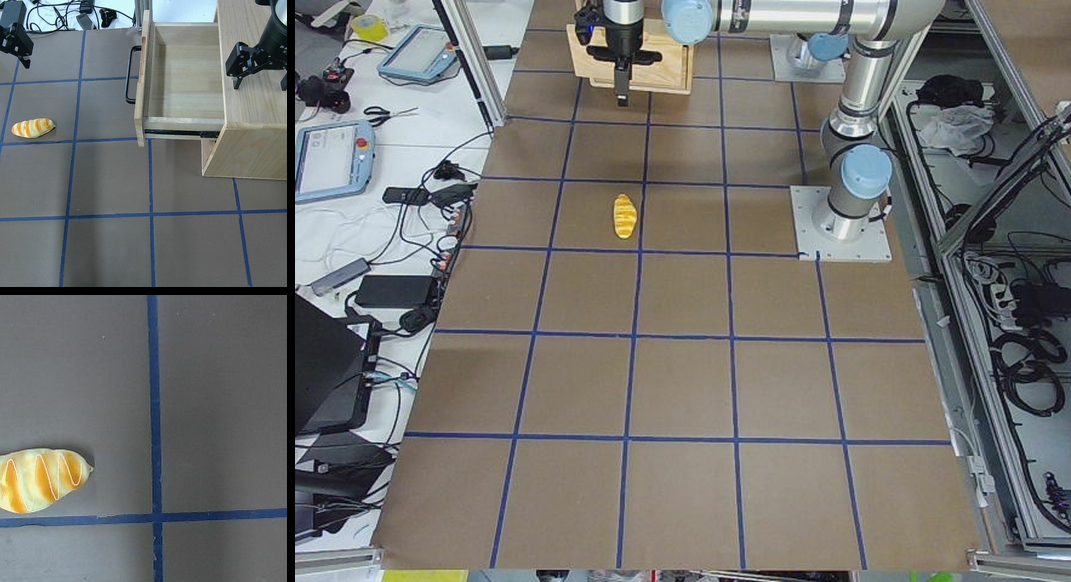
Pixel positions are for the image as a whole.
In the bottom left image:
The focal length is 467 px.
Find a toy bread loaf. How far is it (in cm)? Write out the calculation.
Position in the image: (25, 479)
Endpoints: (17, 452), (31, 512)
Size in pixels = √((31 − 17)² + (512 − 452)²) = 62 px
Real size ≈ 6.1 cm
Distance from the camera = focal length × real size / size in pixels = 467 × 6.1 / 62 = 45.9 cm
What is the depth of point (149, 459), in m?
0.482
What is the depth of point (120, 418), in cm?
47.4
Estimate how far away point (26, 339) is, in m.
0.461
